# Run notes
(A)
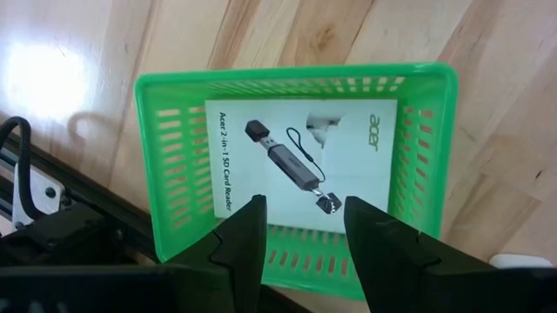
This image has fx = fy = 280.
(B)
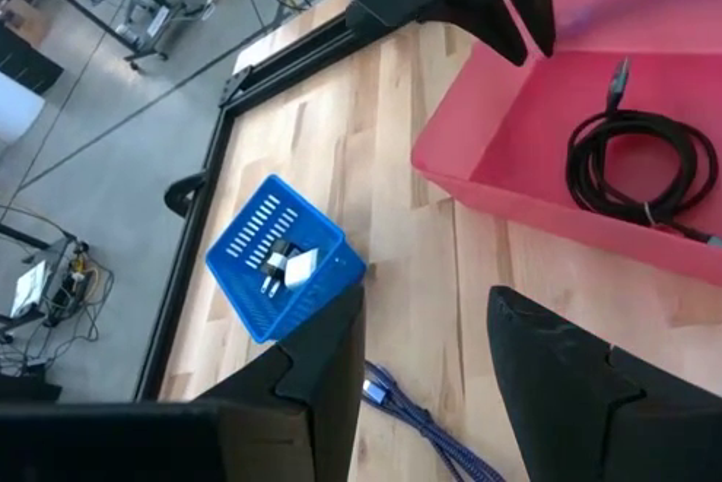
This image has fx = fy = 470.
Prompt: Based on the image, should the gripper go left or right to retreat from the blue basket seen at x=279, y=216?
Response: right

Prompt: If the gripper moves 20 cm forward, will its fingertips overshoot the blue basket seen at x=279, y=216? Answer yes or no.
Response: no

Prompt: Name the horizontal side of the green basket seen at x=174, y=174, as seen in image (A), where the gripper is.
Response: right

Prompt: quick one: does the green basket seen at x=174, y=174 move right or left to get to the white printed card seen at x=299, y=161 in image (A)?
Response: right

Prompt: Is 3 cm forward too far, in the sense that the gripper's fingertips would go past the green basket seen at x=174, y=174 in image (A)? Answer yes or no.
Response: no

